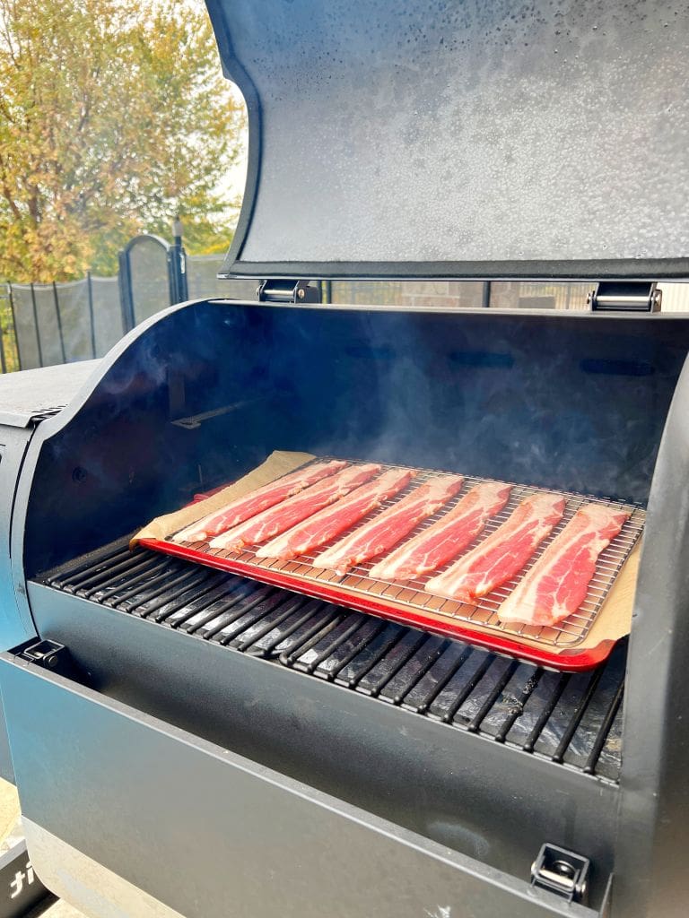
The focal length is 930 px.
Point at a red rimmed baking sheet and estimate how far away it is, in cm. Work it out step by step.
Location: (449, 613)
Edges: (141, 543), (629, 606)
Size in pixels = √((629 - 141)² + (606 - 543)²) = 492 px
Physical size ≈ 40.7 cm
Distance from the camera = focal length × physical size / size in pixels = 930 × 40.7 / 492 = 76.9 cm
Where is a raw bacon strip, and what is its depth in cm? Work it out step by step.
Location: (257, 501)
Edges: (172, 540), (344, 463)
Size in pixels = √((344 - 172)² + (540 - 463)²) = 188 px
Physical size ≈ 19.8 cm
Distance from the camera = focal length × physical size / size in pixels = 930 × 19.8 / 188 = 97.9 cm
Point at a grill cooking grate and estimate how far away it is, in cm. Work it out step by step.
Location: (368, 653)
Edges: (46, 575), (620, 735)
Size in pixels = √((620 - 46)² + (735 - 575)²) = 596 px
Physical size ≈ 47.0 cm
Distance from the camera = focal length × physical size / size in pixels = 930 × 47.0 / 596 = 73.3 cm
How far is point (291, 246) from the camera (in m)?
0.949
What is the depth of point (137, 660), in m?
0.804
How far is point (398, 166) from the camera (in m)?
0.894
